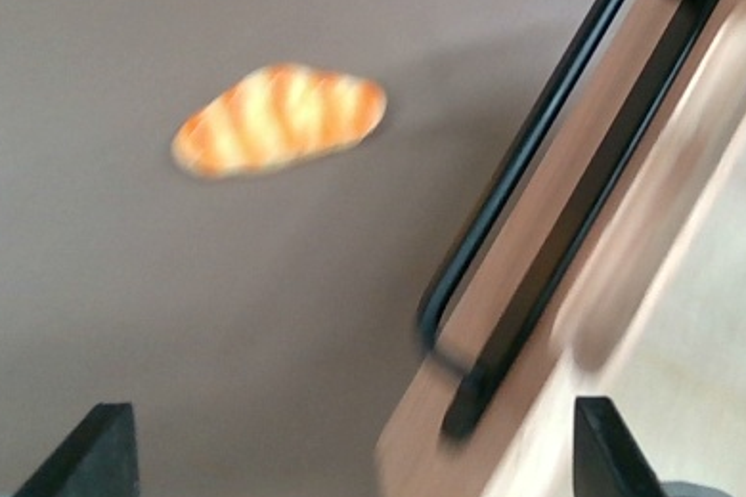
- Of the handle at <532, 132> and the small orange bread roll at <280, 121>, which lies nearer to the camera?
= handle
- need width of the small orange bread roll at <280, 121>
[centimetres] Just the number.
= 6.6
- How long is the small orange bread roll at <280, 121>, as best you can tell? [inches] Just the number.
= 5.5
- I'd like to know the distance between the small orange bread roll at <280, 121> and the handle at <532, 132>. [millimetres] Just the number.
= 254
